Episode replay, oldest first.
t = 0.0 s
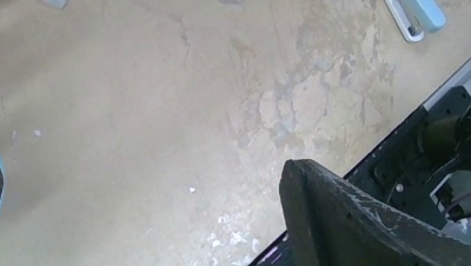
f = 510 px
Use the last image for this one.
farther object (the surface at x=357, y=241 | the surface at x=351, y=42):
the surface at x=351, y=42
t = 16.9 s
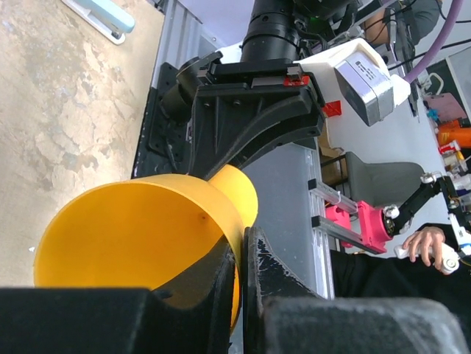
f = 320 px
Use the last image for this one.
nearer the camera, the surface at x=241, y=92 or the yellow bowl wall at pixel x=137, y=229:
the yellow bowl wall at pixel x=137, y=229
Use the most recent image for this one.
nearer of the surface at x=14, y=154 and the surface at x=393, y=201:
the surface at x=14, y=154
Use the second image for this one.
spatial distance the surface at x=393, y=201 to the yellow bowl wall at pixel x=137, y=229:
97.8 inches
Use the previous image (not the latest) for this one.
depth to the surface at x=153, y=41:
21.0 inches
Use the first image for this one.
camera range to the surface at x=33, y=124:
18.4 inches
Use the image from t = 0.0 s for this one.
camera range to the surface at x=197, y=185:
20.9 inches
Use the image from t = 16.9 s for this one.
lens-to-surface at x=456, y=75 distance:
103.6 inches
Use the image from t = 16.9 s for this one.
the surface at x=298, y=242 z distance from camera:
30.2 inches
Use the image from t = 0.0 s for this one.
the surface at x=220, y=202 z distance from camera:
21.2 inches
